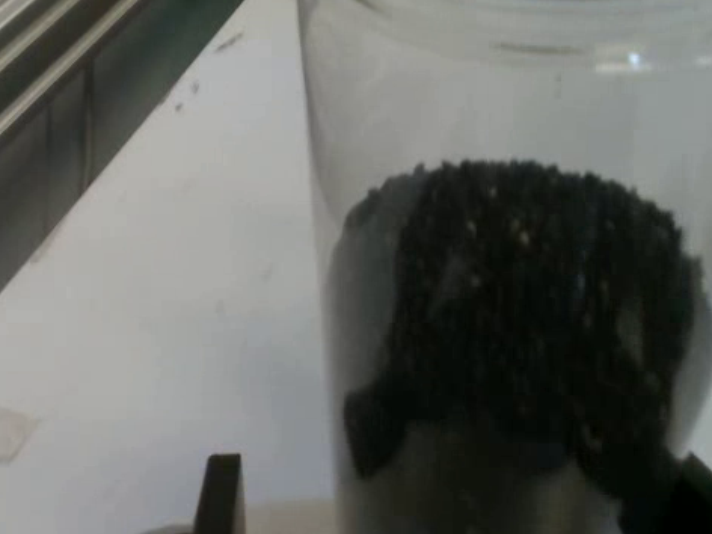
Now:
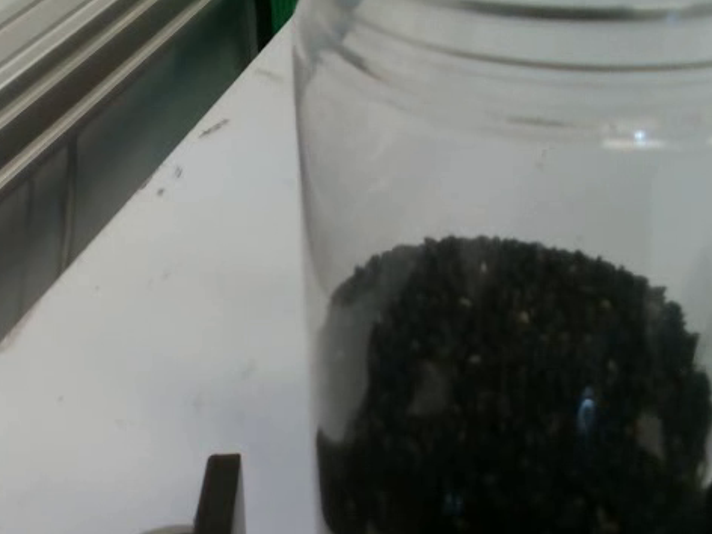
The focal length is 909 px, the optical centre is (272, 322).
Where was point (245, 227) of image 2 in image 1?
[261, 139]
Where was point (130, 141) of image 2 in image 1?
[145, 62]
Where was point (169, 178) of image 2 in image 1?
[187, 93]
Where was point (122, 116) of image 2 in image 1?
[137, 37]
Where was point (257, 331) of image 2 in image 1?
[275, 237]
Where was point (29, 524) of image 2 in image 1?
[69, 416]
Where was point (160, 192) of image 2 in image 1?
[178, 107]
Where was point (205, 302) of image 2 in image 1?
[225, 212]
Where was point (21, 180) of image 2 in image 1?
[41, 102]
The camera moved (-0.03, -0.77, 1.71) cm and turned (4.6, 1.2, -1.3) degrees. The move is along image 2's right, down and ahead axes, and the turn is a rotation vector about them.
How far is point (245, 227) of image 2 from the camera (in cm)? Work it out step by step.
Match in image 1: (261, 139)
Lens distortion: small
Without the rotation = (261, 139) rotated by (-4.6, -1.2, 1.3) degrees = (245, 213)
Disparity in y = 213 − 227 = -14 px
Pixels from centre = 213 − 322 = -109 px
Depth = (focal length × move down − pixels from centre × move ahead) / disparity = (909 × (-0.77) − (-109) × 1.71) / (-14) = (-699.93 − (-186.39)) / (-14) = -513.54 / (-14) = 36.7 cm
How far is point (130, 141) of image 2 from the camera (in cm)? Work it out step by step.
Match in image 1: (145, 62)
Lens distortion: small
Without the rotation = (145, 62) rotated by (-4.6, -1.2, 1.3) degrees = (133, 136)
Disparity in y = 136 − 141 = -5 px, too small to triangulate
Depth ≈ 77.9 cm
